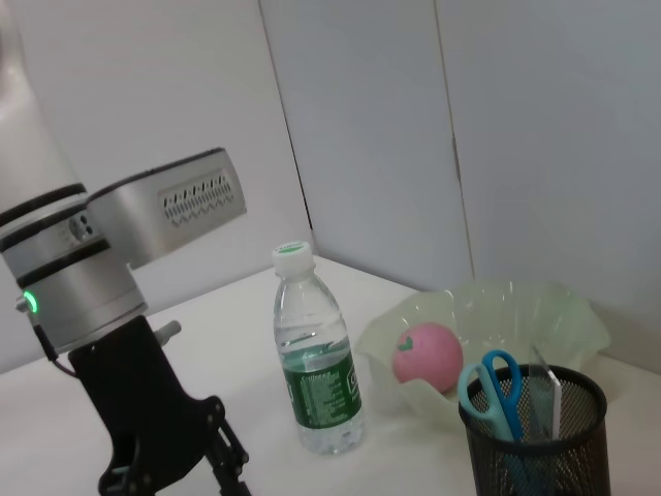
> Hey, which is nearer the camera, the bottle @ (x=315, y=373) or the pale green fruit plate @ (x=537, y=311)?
bottle
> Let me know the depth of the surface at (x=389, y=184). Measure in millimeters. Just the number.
794
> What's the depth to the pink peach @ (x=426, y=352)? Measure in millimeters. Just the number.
554
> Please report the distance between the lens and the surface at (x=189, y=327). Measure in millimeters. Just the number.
850
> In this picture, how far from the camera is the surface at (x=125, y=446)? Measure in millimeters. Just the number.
349
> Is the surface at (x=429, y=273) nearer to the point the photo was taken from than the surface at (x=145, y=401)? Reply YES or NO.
NO
